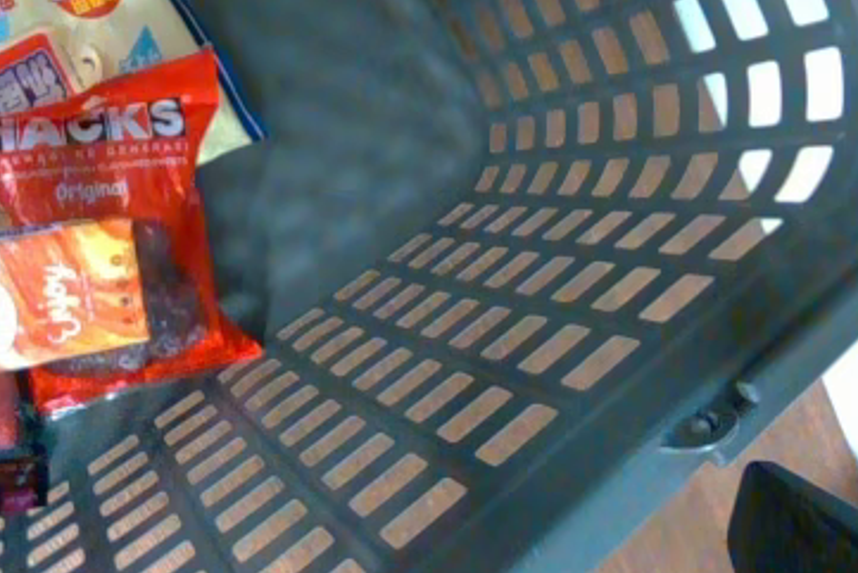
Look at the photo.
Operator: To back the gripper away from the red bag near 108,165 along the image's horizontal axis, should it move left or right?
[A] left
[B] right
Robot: B
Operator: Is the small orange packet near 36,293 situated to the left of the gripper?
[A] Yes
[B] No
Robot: A
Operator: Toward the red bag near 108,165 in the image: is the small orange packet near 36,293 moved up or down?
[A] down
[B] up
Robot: B
